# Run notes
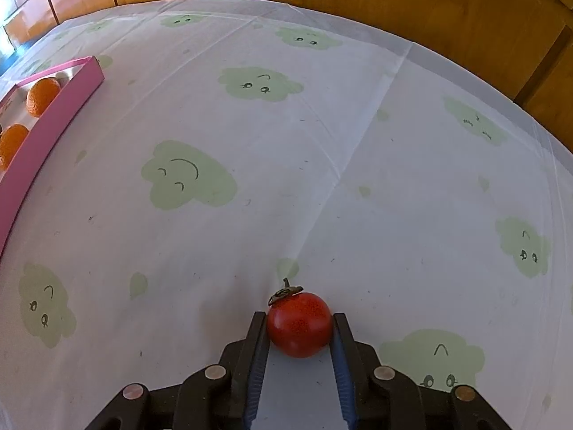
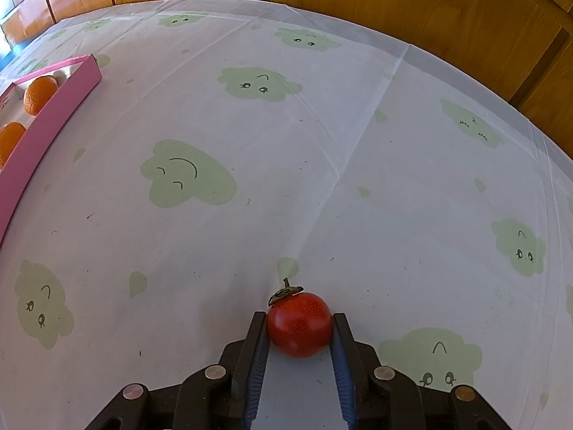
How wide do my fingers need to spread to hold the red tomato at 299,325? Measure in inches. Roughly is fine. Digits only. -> 1
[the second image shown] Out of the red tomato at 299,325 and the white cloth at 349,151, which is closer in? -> red tomato
